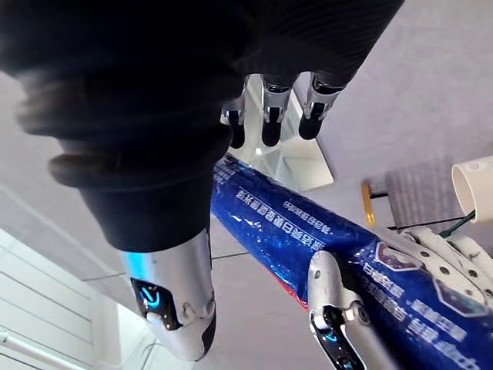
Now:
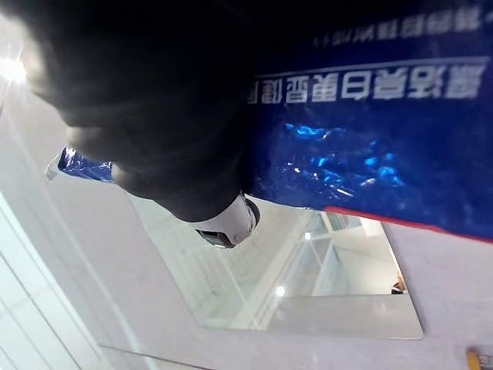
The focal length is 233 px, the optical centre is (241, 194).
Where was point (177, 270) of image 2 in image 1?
hidden
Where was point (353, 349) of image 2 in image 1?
hidden
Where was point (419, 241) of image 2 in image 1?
hidden
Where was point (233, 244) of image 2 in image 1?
on the gripper
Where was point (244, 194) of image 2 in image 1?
on the gripper
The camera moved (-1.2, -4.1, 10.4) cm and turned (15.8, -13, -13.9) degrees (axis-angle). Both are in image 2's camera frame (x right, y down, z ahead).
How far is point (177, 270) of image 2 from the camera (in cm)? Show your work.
Same point in image 1: hidden, so can't triangulate
Depth by eye ≈ 70.1 cm
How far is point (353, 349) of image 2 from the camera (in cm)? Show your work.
Same point in image 1: hidden, so can't triangulate
Depth by eye ≈ 48.5 cm
